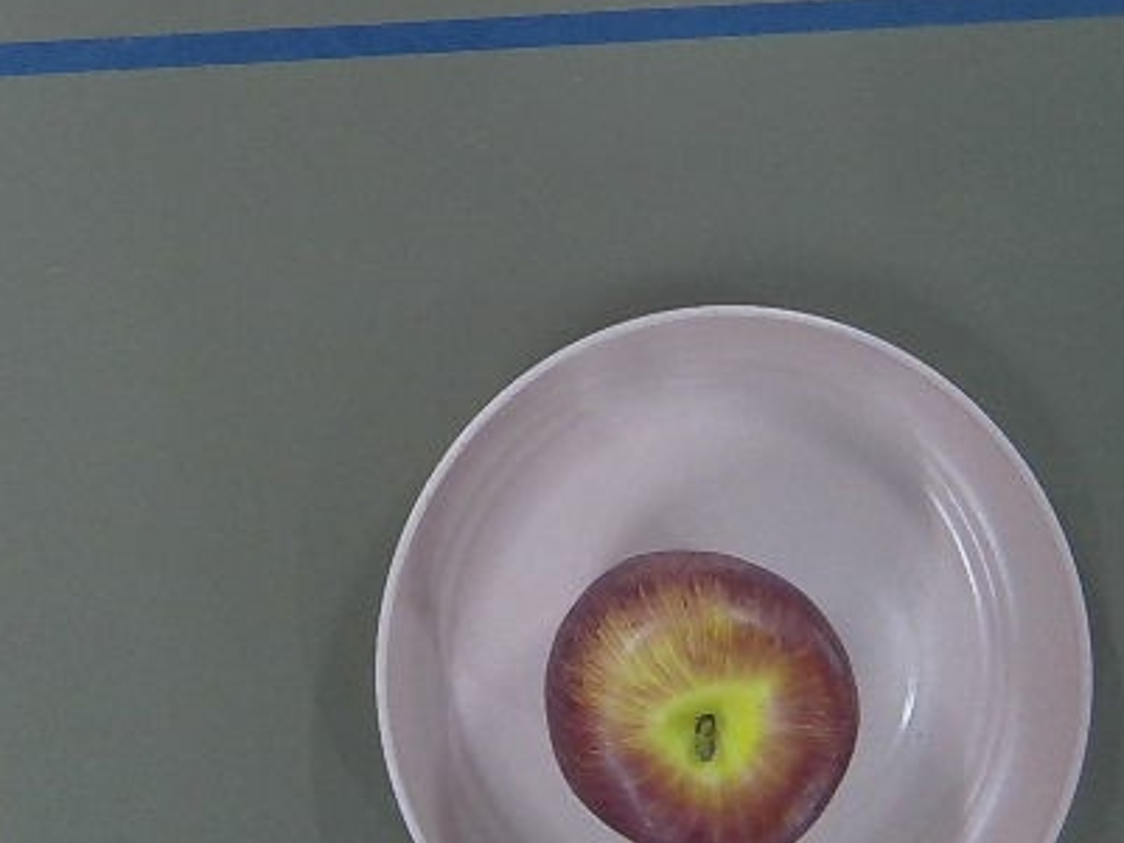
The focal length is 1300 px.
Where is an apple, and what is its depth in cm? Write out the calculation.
Position in the image: (699, 676)
Edges: (565, 624), (834, 785)
Size in pixels = √((834 − 565)² + (785 − 624)²) = 313 px
Actual size ≈ 7.5 cm
Depth = focal length × actual size / size in pixels = 1300 × 7.5 / 313 = 31.2 cm
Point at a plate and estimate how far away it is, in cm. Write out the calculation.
Position in the image: (780, 438)
Edges: (379, 641), (1088, 641)
Size in pixels = 1088 − 379 = 709 px
Actual size ≈ 20.2 cm
Depth = focal length × actual size / size in pixels = 1300 × 20.2 / 709 = 37.0 cm
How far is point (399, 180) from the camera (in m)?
0.40
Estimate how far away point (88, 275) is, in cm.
38.9
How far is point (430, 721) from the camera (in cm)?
37.0
